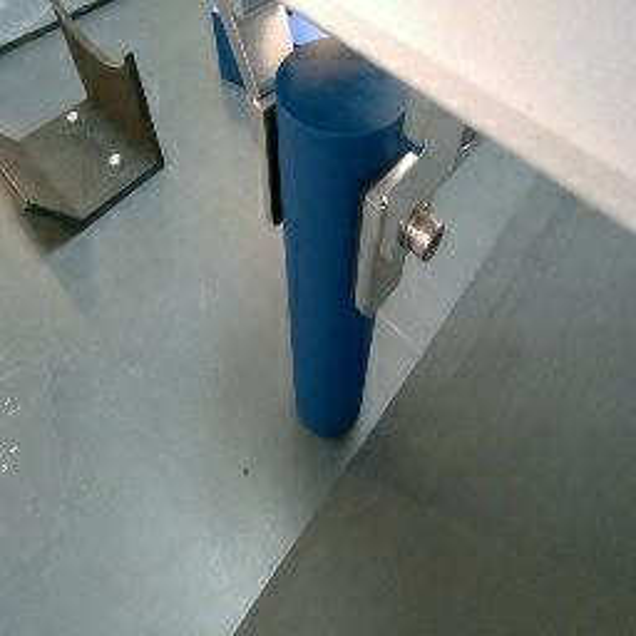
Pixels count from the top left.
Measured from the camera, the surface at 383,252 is 11.8 cm away.
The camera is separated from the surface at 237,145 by 35.0 cm.
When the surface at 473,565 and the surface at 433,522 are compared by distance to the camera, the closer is the surface at 473,565.
